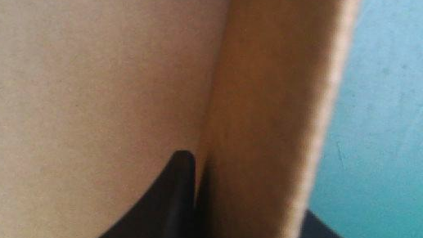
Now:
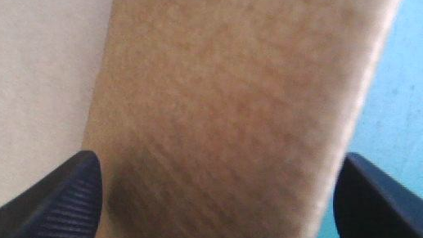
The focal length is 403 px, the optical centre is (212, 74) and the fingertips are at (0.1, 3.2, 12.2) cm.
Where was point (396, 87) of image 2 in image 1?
[387, 66]
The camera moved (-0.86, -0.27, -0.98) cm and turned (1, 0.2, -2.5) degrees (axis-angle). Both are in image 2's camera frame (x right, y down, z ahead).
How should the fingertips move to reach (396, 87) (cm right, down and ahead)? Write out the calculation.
Match in image 1: (387, 66)
Lens distortion: small
Without the rotation = (387, 66) rotated by (-1, -0.2, 2.5) degrees = (385, 81)
Parallax in x = 385 - 396 = -11 px
Pixels from centre = 385 - 212 = 173 px
Depth = (focal length × move right - pixels from centre × move ahead) / parallax = (403 × (-0.86) - 173 × (-0.98)) / (-11) = (-346.58 - (-169.54)) / (-11) = -177.04 / (-11) = 16.1 cm
Right of the camera = (x - centre x) × depth / focal length = (396 - 212) × 16.1 / 403 = 7.4 cm
Down from the camera = (y - centre y) × depth / focal length = (87 - 74) × 16.1 / 403 = 0.5 cm
Offset = (right, down, depth) - fingertips = (7.4, 0.5, 16.1) - (0.1, 3.2, 12.2) = (7.3, -2.7, 3.9) cm
Between the fingers? no
